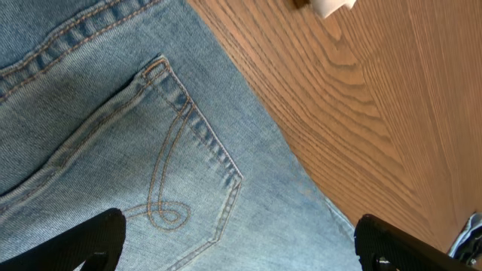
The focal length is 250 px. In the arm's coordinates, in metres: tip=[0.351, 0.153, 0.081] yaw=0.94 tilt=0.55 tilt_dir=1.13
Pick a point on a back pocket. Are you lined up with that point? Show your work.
Back pocket: at (143, 162)
Spot straight below the gripper: (171, 144)
Offset right in the image ~ -0.020 m
Offset up in the image ~ -0.010 m
Image right, in the arm's axes = (cos(yaw), sin(yaw)) = (cos(0.94), sin(0.94)) = (0.590, 0.808)
Image up, in the arm's axes = (-sin(yaw), cos(yaw)) = (-0.808, 0.590)
Move = offset right * image right + offset up * image up = -0.020 * (0.590, 0.808) + (-0.010) * (-0.808, 0.590) = (-0.004, -0.022) m
Goal = tip + move = (0.351, 0.153) + (-0.004, -0.022) = (0.347, 0.131) m
Length of the move = sqrt((-0.004)**2 + (-0.022)**2) = 0.022 m
Lined up (within 0.02 m)? 0.022 >= 0.02, so no
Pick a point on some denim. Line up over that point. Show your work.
Denim: at (141, 135)
Spot straight below the gripper: (171, 144)
Offset right in the image ~ -0.019 m
Offset up in the image ~ 0.011 m
Image right, in the arm's axes = (cos(yaw), sin(yaw)) = (cos(0.94), sin(0.94)) = (0.590, 0.808)
Image up, in the arm's axes = (-sin(yaw), cos(yaw)) = (-0.808, 0.590)
Move = offset right * image right + offset up * image up = -0.019 * (0.590, 0.808) + 0.011 * (-0.808, 0.590) = (-0.020, -0.009) m
Goal = tip + move = (0.351, 0.153) + (-0.020, -0.009) = (0.331, 0.144) m
Length of the move = sqrt((-0.020)**2 + (-0.009)**2) = 0.022 m
Lined up already (within 0.02 m)? 0.022 >= 0.02, so no
